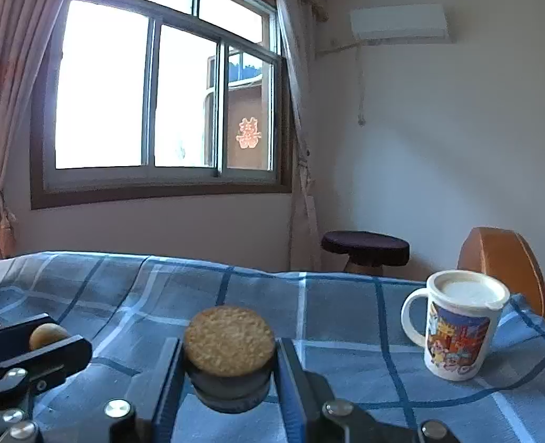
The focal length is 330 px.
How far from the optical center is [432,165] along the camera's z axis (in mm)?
2204

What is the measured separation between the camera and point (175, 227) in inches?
65.30

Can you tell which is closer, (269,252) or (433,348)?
(433,348)

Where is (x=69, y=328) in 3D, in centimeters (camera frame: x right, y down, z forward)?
(-25.4, 13.0, 33.1)

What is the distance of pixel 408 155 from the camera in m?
2.310

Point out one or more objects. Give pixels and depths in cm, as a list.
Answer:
- round cork-topped jar (229, 360): 10.0 cm

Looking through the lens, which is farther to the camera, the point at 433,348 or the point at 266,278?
the point at 266,278

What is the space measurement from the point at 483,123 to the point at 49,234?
271.6cm

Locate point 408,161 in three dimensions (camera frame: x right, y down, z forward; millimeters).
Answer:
(1055, -480, 2312)

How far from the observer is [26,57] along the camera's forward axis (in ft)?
2.638

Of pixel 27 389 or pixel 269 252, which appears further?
pixel 269 252

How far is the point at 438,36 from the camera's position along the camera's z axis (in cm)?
191.7

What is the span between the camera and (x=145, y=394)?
7.6cm

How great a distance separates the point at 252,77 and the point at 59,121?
59.20 inches

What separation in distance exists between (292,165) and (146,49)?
1.435 metres

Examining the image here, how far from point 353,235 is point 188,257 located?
117.3 cm

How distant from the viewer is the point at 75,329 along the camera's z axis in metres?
0.330

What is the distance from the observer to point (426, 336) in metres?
0.322
